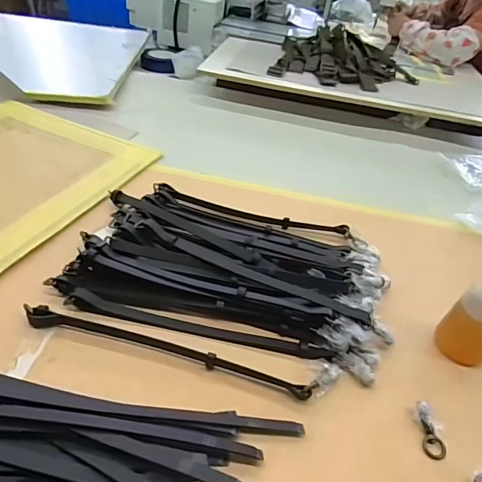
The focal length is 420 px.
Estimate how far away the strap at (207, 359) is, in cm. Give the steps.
Edges: (26, 313), (313, 390)
Real span: about 33.5 cm
Span in pixels = sqrt((313 - 26)^2 + (390 - 313)^2) = 297 px
Depth = focal length * real span / span in pixels = 420 * 33.5 / 297 = 47.4 cm
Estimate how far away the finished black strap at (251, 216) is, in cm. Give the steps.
Edges: (153, 189), (351, 236)
Real span: about 34.7 cm
Span in pixels = sqrt((351 - 153)^2 + (236 - 189)^2) = 204 px
Depth = focal length * real span / span in pixels = 420 * 34.7 / 204 = 71.4 cm
